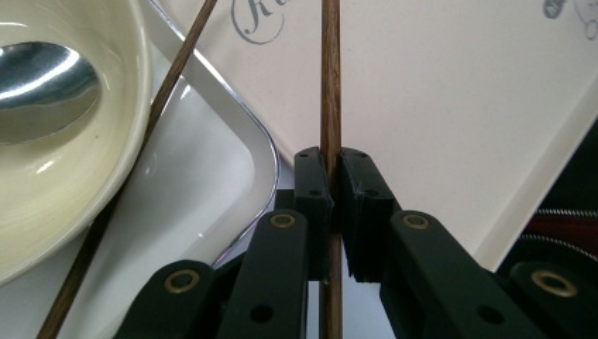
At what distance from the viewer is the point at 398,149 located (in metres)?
0.19

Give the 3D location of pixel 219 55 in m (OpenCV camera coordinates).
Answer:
(-0.041, -0.058, 0.156)

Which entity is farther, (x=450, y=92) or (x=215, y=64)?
(x=450, y=92)

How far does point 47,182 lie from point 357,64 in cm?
16.5

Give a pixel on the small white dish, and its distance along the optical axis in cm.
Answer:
[205, 175], 15.1 cm

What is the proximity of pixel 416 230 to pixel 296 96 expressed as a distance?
11.7cm

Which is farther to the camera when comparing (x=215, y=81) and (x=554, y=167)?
(x=554, y=167)

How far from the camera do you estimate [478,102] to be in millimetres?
218

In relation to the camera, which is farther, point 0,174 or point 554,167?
point 554,167

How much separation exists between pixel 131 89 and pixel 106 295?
0.310ft

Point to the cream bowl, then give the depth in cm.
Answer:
[64,175], 12.3 cm

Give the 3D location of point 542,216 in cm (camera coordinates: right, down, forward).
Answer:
(19.0, 3.7, 23.7)

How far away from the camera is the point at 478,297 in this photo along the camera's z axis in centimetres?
5.2

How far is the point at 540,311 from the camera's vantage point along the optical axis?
0.05 meters

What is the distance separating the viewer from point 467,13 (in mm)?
220

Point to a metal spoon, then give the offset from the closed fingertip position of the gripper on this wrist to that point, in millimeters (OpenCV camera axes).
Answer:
(43,88), offset (-103, -32, -1)

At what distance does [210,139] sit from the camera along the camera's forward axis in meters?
0.15

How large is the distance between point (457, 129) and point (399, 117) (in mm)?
49

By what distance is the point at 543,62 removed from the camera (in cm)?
24.5

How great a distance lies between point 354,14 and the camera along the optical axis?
186mm
